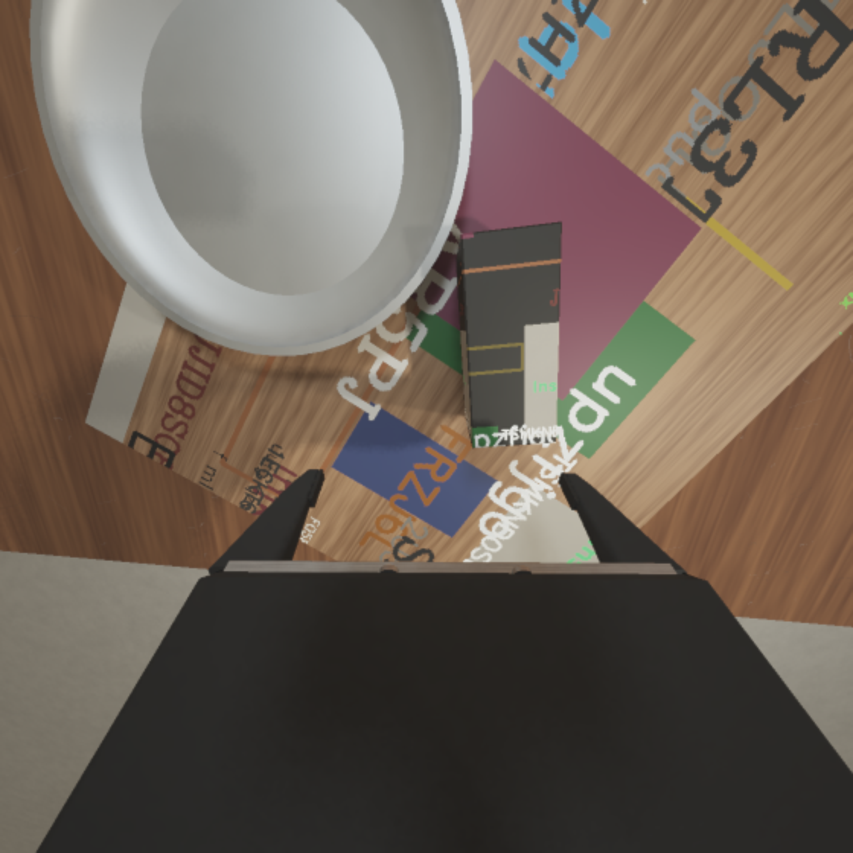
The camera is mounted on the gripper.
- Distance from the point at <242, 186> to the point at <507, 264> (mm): 147 mm
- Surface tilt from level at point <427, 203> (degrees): 27 deg
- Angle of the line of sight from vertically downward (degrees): 18 deg
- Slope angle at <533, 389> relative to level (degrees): 0 deg
